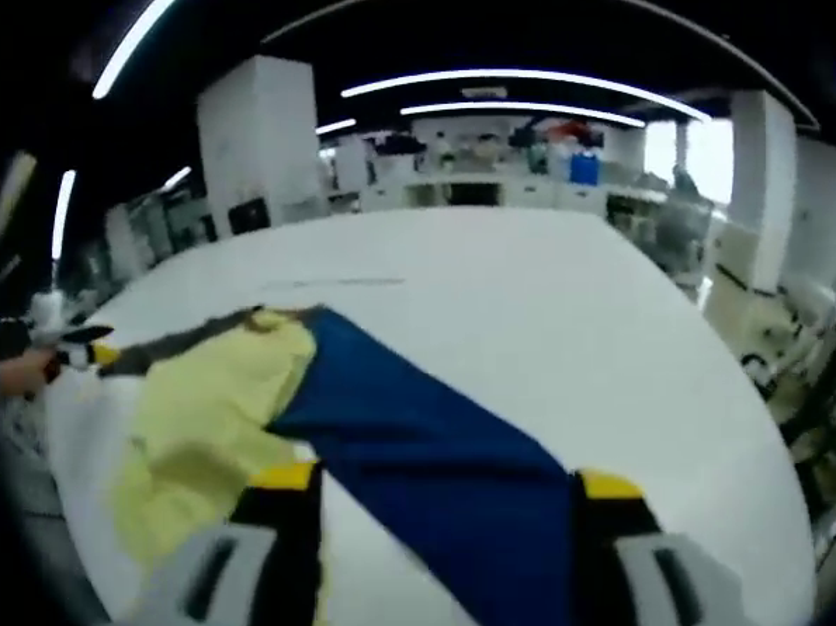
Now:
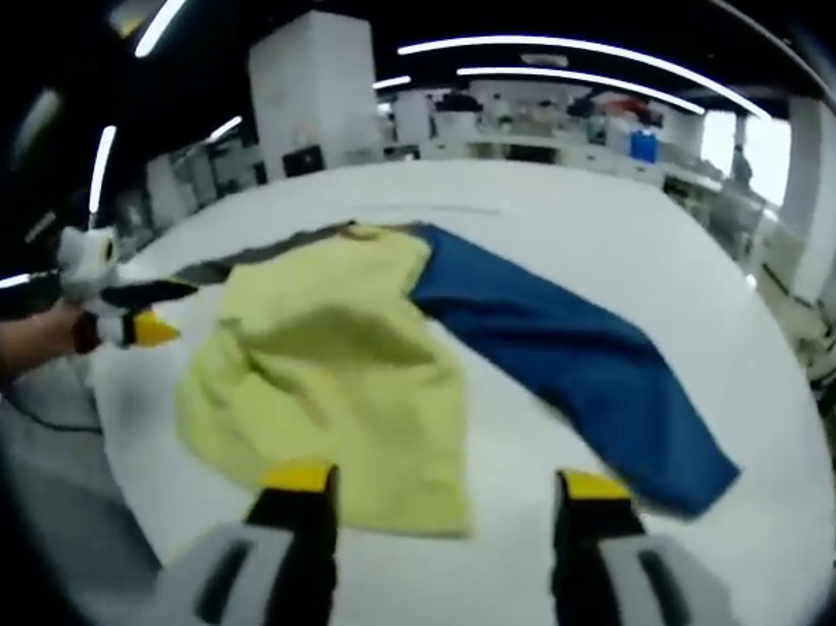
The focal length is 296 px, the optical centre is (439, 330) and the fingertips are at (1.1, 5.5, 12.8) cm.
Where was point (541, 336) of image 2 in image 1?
[411, 466]
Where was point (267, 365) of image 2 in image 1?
[167, 489]
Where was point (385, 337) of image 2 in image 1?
[241, 480]
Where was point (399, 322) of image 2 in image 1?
[253, 463]
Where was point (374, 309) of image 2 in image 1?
[236, 445]
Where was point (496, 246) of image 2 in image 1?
[390, 333]
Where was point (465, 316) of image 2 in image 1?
[331, 443]
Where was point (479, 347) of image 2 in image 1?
[342, 482]
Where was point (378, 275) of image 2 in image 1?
[254, 392]
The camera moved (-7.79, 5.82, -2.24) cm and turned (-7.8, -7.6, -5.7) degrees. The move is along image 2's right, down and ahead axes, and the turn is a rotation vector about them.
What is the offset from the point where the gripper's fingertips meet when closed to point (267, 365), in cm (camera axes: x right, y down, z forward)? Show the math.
Match in image 1: (167, 489)
Lens distortion: too large to triangulate
Depth by eye ≈ 19.4 cm
Right of the camera ≈ -12.9 cm
Down from the camera ≈ 2.6 cm
Offset = (right, down, depth) − fingertips = (-12.9, 2.6, 19.4) − (1.1, 5.5, 12.8) = (-14.0, -2.9, 6.6) cm
Between the fingers? no
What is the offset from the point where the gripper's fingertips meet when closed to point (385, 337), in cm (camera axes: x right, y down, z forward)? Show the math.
Match in image 1: (241, 480)
Lens distortion: too large to triangulate
Depth by eye ≈ 18.8 cm
Right of the camera = (x − centre x) × depth ÷ focal length = (385 − 439) × 18.8 ÷ 296 = -3.4 cm
Down from the camera = (y − centre y) × depth ÷ focal length = (337 − 330) × 18.8 ÷ 296 = 0.4 cm
Offset = (right, down, depth) − fingertips = (-3.4, 0.4, 18.8) − (1.1, 5.5, 12.8) = (-4.5, -5.1, 6.0) cm
Between the fingers? no
